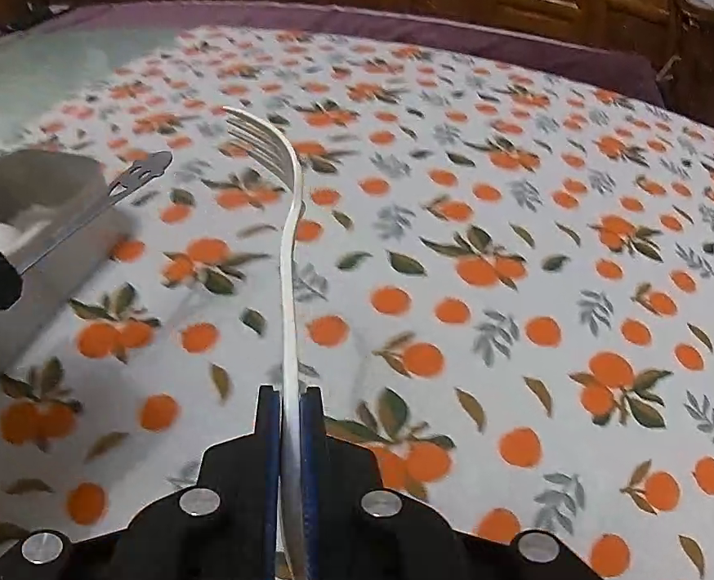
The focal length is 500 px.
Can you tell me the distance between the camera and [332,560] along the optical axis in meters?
0.071

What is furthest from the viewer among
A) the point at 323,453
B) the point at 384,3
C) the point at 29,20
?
the point at 29,20

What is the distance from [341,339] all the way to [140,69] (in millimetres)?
500

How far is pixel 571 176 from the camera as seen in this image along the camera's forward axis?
37.7 centimetres

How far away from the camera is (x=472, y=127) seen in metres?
0.428

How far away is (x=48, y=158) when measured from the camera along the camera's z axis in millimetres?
301

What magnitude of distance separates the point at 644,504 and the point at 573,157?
0.989 ft

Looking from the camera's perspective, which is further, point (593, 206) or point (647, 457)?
point (593, 206)

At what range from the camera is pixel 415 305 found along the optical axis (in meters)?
0.275

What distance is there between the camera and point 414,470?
0.680 feet

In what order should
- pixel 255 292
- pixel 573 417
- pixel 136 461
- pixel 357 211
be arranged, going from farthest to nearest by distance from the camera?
1. pixel 357 211
2. pixel 255 292
3. pixel 573 417
4. pixel 136 461

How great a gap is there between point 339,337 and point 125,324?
0.120 m

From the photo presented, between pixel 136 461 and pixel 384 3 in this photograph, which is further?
pixel 384 3

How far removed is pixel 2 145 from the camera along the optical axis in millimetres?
420

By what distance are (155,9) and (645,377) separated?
5.036 feet

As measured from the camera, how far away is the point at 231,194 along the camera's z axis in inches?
13.60

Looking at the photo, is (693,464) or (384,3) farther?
(384,3)

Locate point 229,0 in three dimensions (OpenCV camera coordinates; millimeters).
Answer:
(-352, -861, 1282)

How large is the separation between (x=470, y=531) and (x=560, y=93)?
479 millimetres

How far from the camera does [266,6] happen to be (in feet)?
3.816

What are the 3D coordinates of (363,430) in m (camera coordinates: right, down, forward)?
(0.004, 0.063, 0.220)

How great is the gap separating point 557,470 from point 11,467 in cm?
25.8

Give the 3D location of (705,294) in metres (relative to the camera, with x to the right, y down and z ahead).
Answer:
(0.242, 0.004, 0.287)
